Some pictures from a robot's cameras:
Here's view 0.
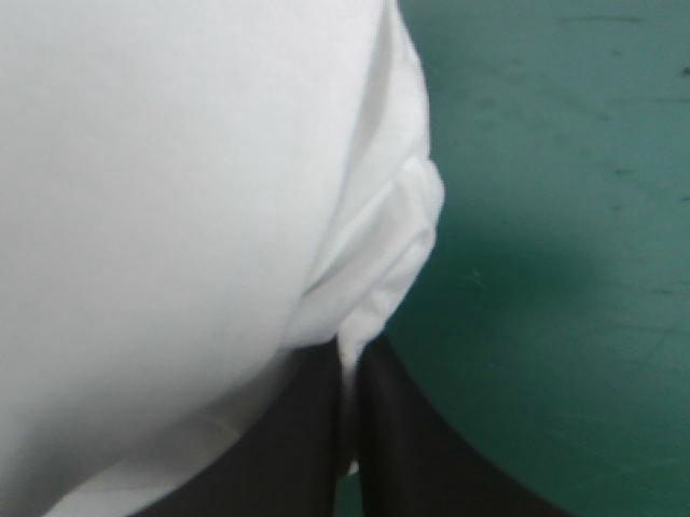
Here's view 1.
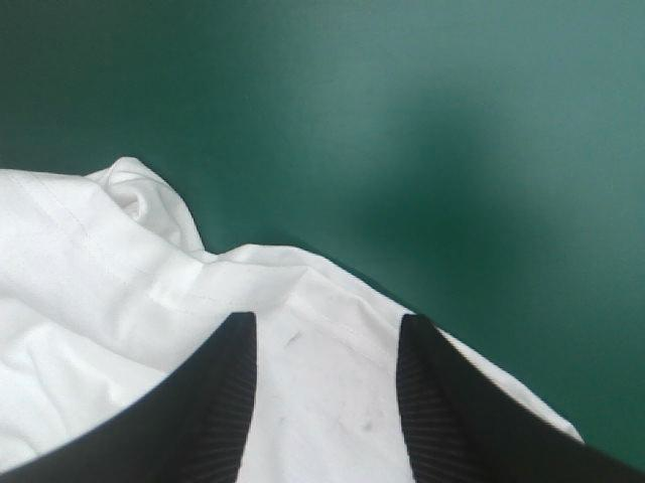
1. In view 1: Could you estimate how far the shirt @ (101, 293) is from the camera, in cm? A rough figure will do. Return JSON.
{"result_cm": 22}
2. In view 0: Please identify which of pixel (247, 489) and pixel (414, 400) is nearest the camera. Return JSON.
{"result": "pixel (247, 489)"}
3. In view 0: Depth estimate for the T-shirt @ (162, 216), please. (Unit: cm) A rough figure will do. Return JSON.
{"result_cm": 10}
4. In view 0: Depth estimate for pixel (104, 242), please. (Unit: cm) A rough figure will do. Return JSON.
{"result_cm": 10}
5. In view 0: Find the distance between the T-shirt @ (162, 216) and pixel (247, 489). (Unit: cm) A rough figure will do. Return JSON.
{"result_cm": 6}
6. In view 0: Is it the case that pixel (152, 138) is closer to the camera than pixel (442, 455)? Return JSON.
{"result": false}
